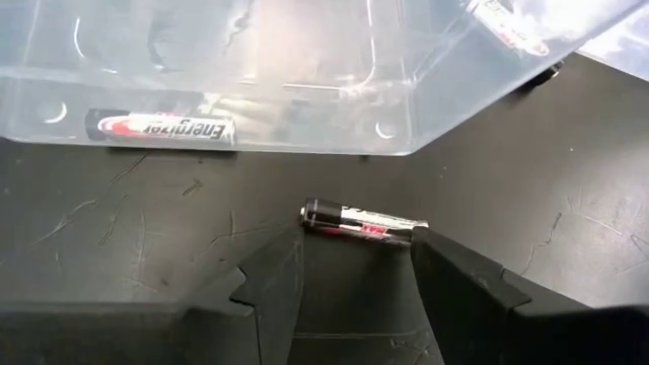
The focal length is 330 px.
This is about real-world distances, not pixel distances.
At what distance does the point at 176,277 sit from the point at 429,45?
0.445 feet

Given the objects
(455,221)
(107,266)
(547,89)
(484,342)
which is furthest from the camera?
(547,89)

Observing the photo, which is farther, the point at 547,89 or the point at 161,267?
the point at 547,89

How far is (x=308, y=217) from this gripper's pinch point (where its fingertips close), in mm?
19

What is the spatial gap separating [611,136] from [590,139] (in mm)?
14

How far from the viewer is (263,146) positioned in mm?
119

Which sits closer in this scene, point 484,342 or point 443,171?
point 484,342

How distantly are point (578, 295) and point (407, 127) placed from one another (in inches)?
3.68

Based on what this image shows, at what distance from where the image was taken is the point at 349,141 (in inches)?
4.97

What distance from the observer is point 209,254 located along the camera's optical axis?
104 mm

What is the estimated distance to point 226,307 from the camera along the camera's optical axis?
0.06 meters

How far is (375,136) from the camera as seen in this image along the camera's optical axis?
129 mm

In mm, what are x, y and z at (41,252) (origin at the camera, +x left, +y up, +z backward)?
(84, -20, -95)

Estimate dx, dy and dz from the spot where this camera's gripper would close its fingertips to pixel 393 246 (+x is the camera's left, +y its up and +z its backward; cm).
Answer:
(-1.4, -0.3, -1.0)

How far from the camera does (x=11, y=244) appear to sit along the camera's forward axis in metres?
0.09

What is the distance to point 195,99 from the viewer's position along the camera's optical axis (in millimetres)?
118

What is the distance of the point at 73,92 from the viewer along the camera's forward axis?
0.11 metres

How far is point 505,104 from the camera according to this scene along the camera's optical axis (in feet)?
0.47

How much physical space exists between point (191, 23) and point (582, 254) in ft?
0.59

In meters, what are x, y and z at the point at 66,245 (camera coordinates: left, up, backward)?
(0.078, -0.018, -0.096)

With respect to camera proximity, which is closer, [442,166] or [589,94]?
[442,166]

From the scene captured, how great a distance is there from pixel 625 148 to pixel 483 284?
0.14 metres

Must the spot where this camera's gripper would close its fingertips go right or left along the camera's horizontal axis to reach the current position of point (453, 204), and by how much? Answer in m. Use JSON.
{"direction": "right", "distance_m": 0.038}

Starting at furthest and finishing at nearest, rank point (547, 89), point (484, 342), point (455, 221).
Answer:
point (547, 89) → point (455, 221) → point (484, 342)

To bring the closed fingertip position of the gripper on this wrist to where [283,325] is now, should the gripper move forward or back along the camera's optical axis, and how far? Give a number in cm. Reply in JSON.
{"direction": "back", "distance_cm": 2.8}

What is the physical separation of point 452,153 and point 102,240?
0.415 feet

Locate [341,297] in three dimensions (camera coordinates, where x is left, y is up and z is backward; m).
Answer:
(-0.005, -0.038, -0.111)
